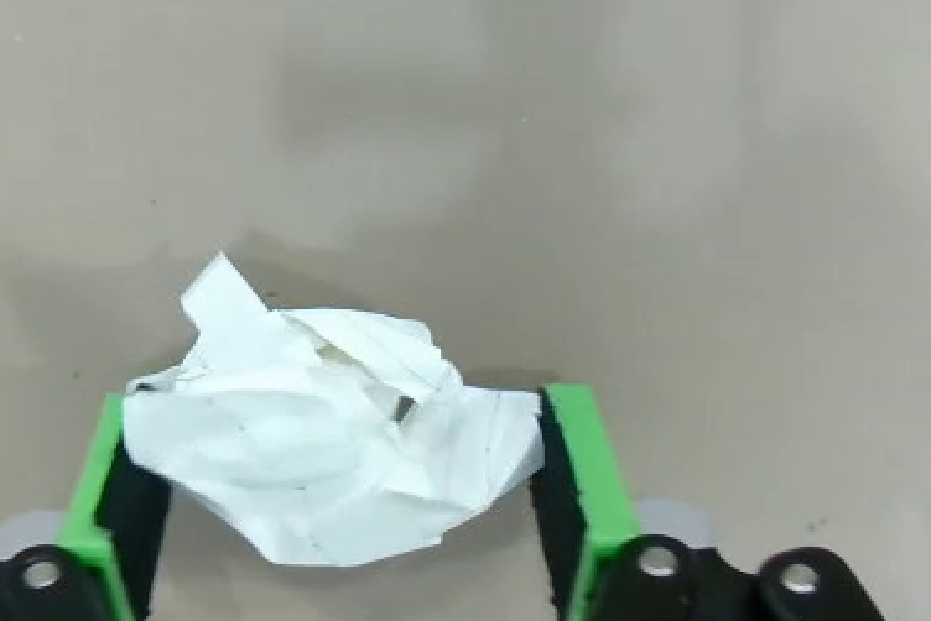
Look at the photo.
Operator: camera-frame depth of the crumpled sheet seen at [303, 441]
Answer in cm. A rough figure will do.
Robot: 12 cm
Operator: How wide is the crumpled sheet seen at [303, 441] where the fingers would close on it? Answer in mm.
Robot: 48 mm
